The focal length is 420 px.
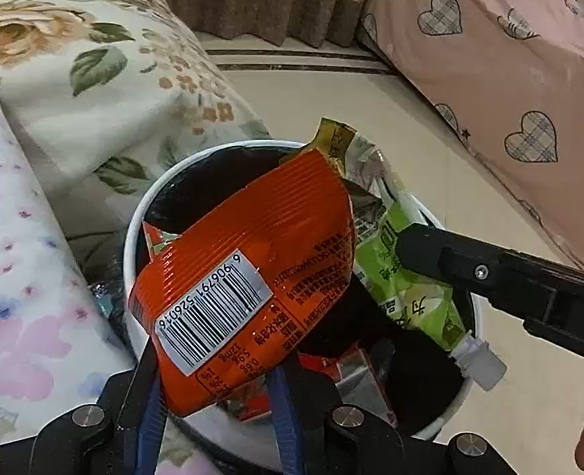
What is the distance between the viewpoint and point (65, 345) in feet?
0.560

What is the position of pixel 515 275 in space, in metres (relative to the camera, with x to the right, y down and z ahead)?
(0.069, 0.011, 0.114)

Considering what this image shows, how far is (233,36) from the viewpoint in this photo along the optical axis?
1552mm

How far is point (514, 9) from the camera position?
112.5cm

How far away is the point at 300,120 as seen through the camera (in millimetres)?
1286

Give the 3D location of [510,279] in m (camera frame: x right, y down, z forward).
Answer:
(0.068, 0.013, 0.116)

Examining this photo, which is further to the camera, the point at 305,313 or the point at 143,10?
the point at 143,10

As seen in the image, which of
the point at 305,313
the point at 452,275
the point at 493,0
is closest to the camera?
the point at 305,313

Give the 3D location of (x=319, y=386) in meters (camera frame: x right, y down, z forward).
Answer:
(0.007, 0.034, 0.091)

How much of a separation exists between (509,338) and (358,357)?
903 millimetres

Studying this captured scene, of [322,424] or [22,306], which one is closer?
[322,424]

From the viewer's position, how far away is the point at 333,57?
168.8 centimetres

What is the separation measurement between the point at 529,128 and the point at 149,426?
4.871ft

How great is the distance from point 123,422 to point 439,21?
5.457ft

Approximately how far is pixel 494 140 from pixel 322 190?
148.5 cm

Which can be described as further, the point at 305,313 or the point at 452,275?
the point at 452,275

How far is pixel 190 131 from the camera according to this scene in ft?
1.397

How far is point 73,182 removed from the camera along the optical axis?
0.368 m

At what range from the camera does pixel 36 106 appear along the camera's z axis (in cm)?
32.5

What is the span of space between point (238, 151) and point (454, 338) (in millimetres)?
161

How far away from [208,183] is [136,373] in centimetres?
16.4

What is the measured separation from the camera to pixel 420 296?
166 millimetres

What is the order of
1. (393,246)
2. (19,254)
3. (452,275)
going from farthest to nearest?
(19,254) > (393,246) > (452,275)
